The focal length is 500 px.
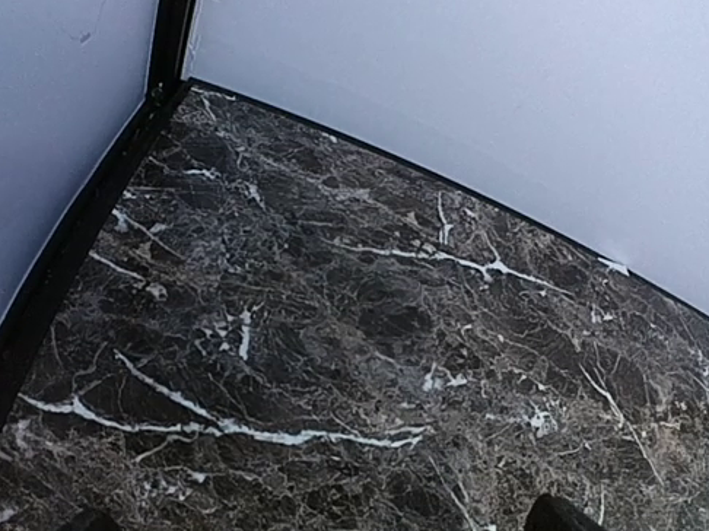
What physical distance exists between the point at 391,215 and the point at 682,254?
443 mm

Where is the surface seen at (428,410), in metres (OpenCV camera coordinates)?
(0.058, 0.112, 0.375)

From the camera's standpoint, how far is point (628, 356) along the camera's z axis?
0.510 metres

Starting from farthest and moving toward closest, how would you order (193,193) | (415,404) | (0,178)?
(193,193) → (415,404) → (0,178)

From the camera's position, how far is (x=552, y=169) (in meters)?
0.539

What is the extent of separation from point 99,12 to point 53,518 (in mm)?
349

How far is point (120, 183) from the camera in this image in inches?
14.98

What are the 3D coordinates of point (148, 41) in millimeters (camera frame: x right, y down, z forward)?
(-200, -224, 433)

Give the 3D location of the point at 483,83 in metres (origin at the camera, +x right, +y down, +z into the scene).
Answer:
(0.132, -0.182, 0.472)

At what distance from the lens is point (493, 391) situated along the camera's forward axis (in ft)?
1.343

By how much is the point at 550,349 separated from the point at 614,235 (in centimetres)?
23.3

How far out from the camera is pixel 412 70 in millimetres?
472

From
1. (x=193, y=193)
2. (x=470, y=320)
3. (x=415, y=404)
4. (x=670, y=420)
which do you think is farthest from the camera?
(x=670, y=420)

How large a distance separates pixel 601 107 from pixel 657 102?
6.4 cm

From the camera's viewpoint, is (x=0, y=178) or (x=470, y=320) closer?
(x=0, y=178)

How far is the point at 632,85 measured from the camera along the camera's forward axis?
438 mm

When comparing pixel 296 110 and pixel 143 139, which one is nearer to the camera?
pixel 143 139

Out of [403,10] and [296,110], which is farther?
[296,110]

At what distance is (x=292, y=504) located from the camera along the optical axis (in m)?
0.296

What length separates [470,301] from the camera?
455mm

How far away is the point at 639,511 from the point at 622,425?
0.092 m

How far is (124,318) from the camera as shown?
319mm
